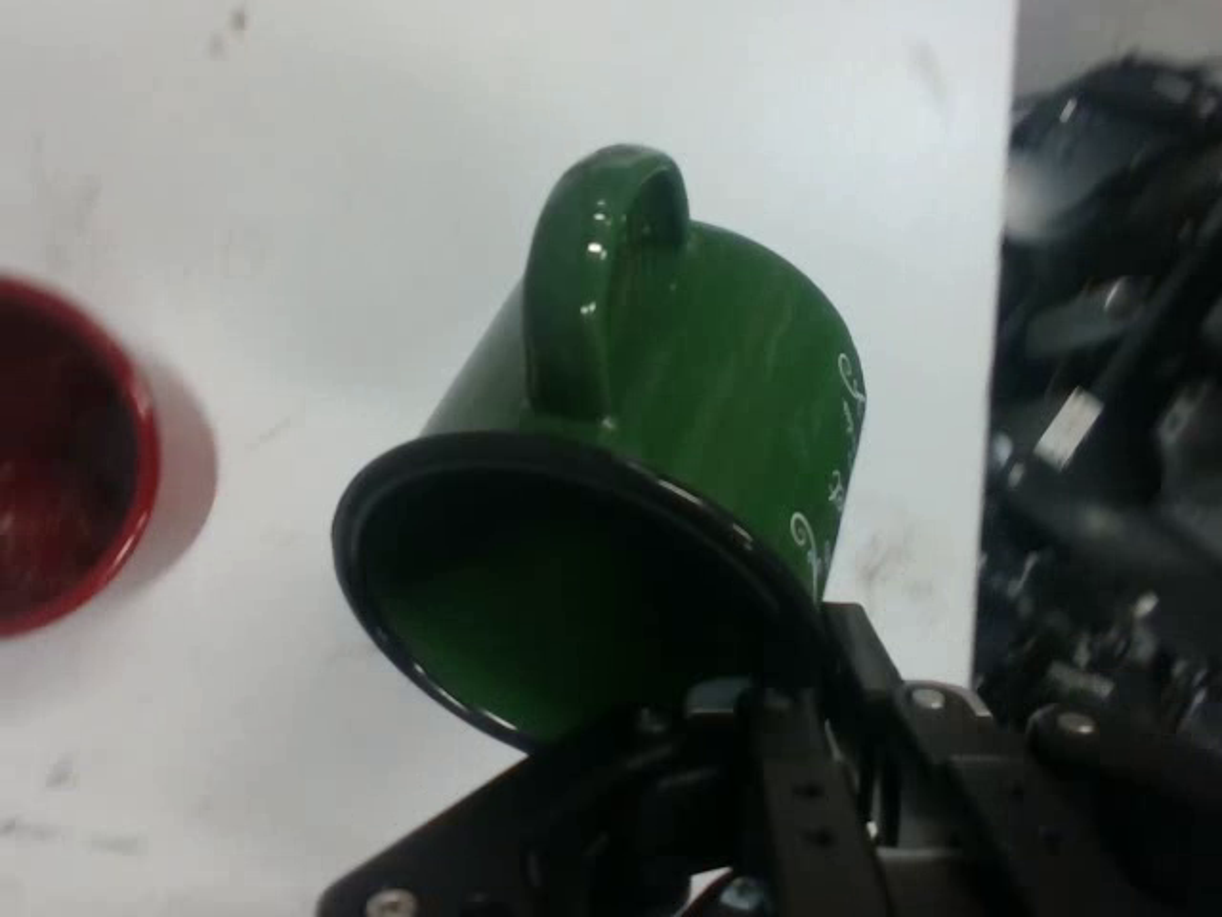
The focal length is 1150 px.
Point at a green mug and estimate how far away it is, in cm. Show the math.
Pixel: (600, 533)
Opposite edges: (481, 725), (795, 268)
Size in the image = √((795 - 481)² + (725 - 268)²) = 554 px
Actual size ≈ 9.7 cm
Depth = focal length × actual size / size in the image = 1150 × 9.7 / 554 = 20.1 cm
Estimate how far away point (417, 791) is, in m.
0.395
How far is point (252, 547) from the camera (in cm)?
39.1
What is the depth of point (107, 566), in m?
0.301
